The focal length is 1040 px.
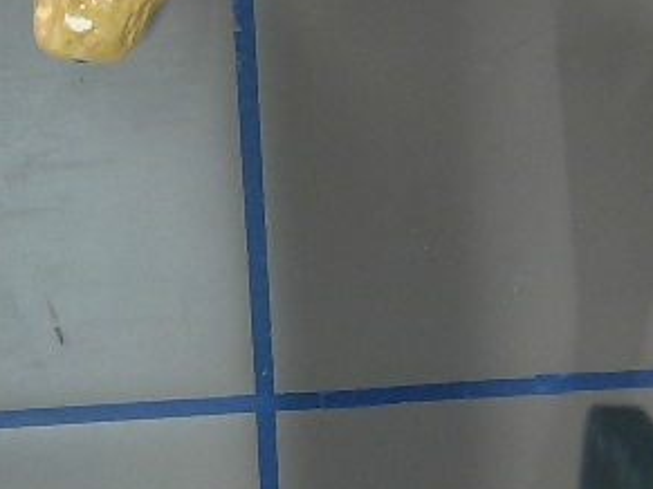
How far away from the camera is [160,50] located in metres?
0.475

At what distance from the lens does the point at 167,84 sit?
1.572 ft

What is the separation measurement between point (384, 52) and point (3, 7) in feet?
0.586

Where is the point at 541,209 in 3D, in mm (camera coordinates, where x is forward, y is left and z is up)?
(515, -102, 17)

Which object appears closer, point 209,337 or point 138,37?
point 138,37

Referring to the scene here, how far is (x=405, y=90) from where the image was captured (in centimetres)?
49.4

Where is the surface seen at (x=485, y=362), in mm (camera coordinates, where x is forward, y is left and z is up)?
(528, -77, -57)

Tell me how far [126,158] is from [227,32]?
0.249ft

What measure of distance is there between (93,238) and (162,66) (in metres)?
0.090

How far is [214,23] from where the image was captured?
0.475 meters

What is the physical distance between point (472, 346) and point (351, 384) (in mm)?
62

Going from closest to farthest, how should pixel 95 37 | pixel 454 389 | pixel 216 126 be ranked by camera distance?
pixel 95 37 → pixel 216 126 → pixel 454 389

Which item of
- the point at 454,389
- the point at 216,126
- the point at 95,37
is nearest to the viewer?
the point at 95,37

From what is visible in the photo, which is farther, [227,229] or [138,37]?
[227,229]

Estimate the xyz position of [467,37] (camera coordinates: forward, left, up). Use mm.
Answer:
(493, -65, 97)

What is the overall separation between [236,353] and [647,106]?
0.227 m

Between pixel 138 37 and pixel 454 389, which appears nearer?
pixel 138 37

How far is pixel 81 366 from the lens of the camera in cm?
50.5

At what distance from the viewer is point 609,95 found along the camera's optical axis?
19.98 inches

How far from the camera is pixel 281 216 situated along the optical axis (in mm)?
500

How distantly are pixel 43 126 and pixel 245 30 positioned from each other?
0.346 feet

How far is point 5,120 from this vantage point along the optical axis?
18.64 inches

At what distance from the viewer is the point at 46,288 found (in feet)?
1.622
